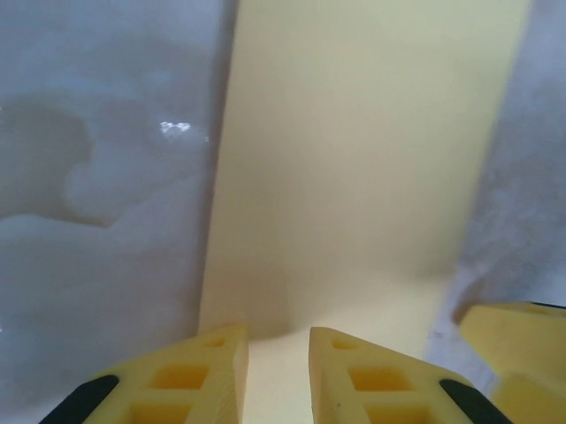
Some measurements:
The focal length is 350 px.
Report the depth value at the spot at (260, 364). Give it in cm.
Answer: 11.1cm
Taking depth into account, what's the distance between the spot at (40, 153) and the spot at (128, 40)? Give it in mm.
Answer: 29mm
